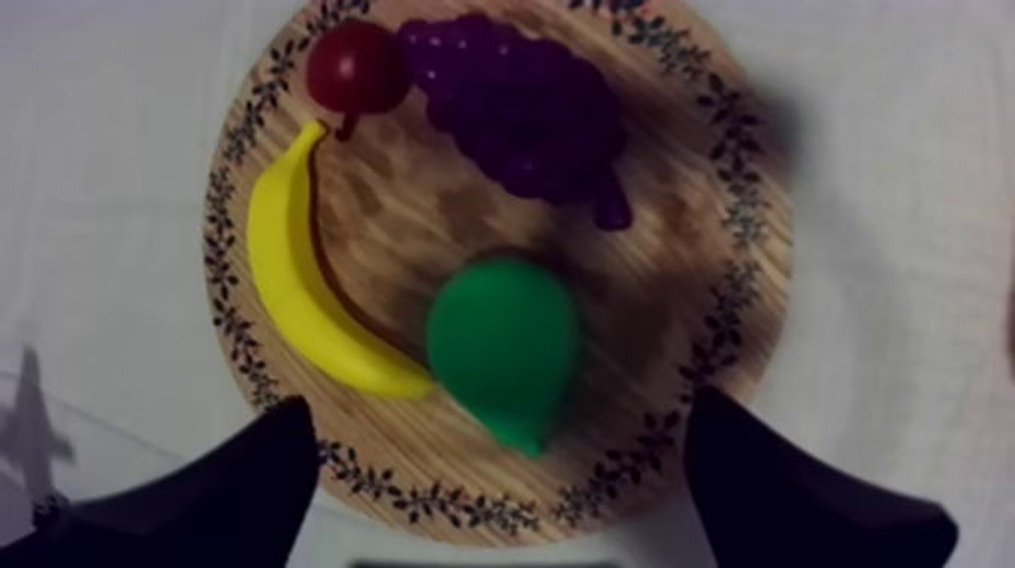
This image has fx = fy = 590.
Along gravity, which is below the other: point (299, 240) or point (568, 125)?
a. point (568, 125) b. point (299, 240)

b. point (299, 240)

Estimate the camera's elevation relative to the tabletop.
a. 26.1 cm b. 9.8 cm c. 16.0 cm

a. 26.1 cm

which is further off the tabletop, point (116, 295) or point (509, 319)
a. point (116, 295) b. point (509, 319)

b. point (509, 319)

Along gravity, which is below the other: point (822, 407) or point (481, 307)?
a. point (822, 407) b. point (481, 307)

a. point (822, 407)

